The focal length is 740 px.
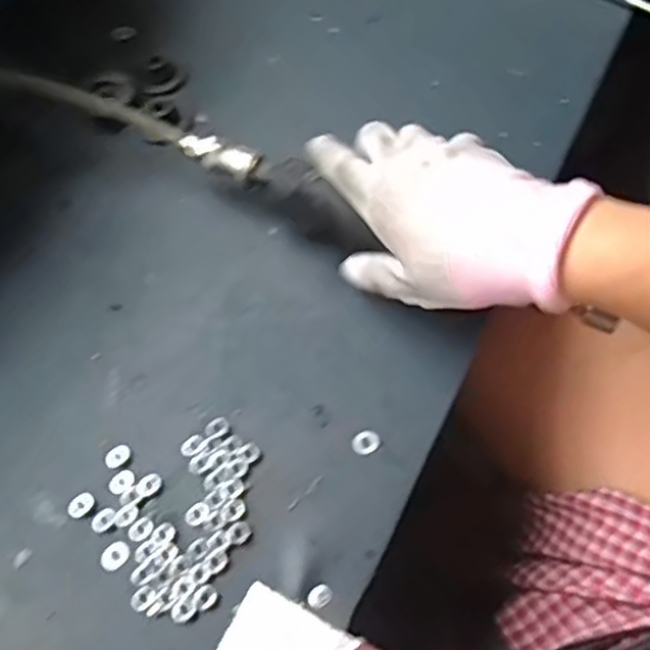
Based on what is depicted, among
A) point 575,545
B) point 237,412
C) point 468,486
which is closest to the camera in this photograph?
point 237,412

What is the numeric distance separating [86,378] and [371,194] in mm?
194

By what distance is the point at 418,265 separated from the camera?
36.4 cm

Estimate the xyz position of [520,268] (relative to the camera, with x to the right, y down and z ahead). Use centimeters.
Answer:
(8.8, -2.5, 32.9)

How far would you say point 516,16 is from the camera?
51.6 cm

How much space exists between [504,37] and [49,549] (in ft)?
1.422

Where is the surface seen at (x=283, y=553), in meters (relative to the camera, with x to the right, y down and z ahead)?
(-0.021, 0.118, 0.380)

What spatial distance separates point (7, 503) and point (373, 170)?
0.265 metres

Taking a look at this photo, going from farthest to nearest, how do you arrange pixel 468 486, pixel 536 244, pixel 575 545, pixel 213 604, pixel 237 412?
1. pixel 468 486
2. pixel 575 545
3. pixel 237 412
4. pixel 213 604
5. pixel 536 244

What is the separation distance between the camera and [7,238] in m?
0.463

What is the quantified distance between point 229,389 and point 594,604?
264mm

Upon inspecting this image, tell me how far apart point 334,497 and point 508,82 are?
300 mm

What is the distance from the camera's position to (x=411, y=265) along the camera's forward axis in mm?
368

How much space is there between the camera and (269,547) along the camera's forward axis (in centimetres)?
38.1

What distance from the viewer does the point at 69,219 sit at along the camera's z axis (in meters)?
0.468

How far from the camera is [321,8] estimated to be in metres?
0.525

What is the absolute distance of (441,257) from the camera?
13.88 inches

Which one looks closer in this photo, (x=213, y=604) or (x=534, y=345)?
(x=213, y=604)

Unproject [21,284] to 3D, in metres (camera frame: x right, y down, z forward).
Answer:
(-0.183, -0.024, 0.452)

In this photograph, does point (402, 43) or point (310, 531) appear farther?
point (402, 43)

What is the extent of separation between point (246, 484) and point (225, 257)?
14.2cm

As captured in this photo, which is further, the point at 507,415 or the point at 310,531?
the point at 507,415

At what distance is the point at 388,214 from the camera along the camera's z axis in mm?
375
